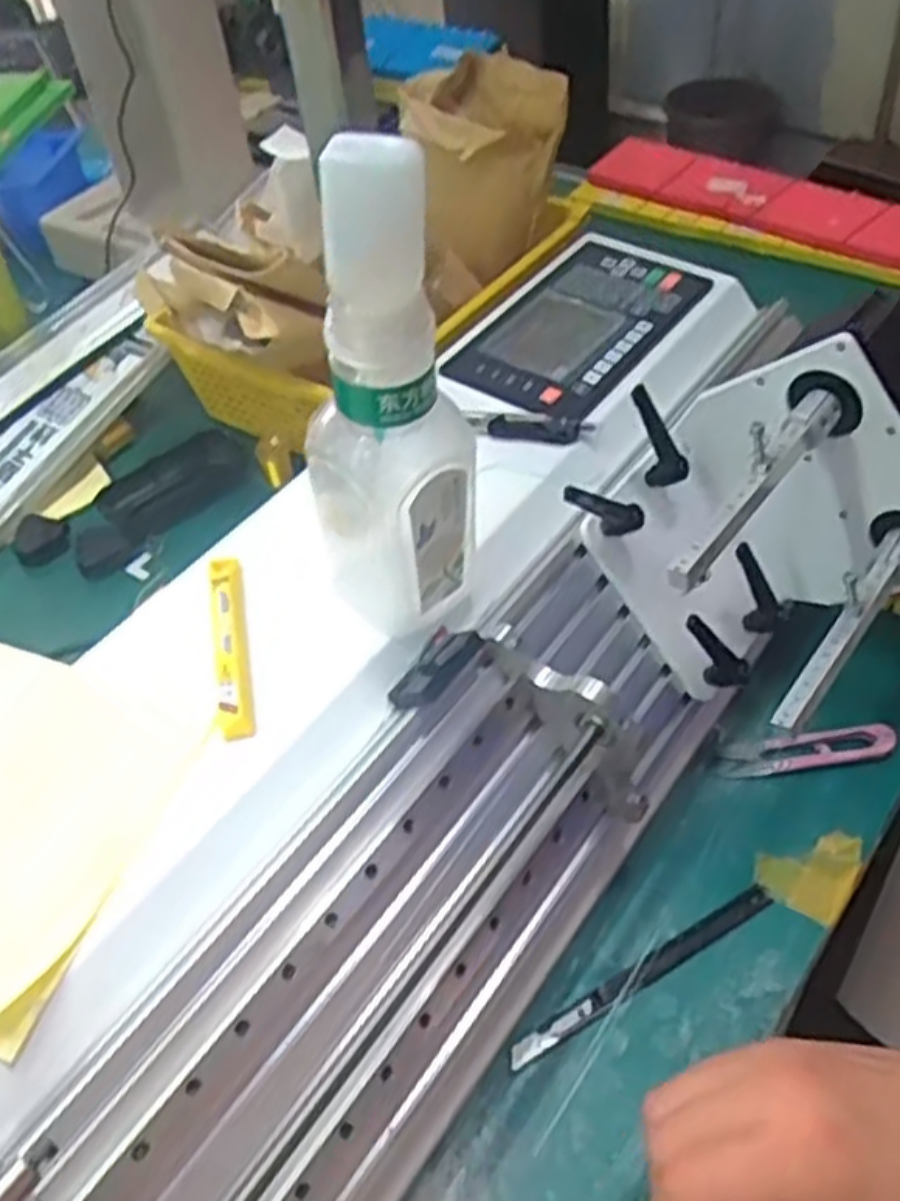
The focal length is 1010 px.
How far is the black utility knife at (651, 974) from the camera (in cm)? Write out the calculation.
Edges: (508, 1062), (766, 891)
Physical size across the line of sight ≈ 14.8 cm
Apparent size = √((766 − 508)² + (1062 − 891)²) = 310 px
Depth = focal length × physical size / apparent size = 1010 × 14.8 / 310 = 48.2 cm
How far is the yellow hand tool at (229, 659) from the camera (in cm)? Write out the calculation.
Edges: (223, 557), (236, 740)
Physical size across the line of sight ≈ 8.4 cm
Apparent size = √((236 − 223)² + (740 − 557)²) = 183 px
Depth = focal length × physical size / apparent size = 1010 × 8.4 / 183 = 46.4 cm
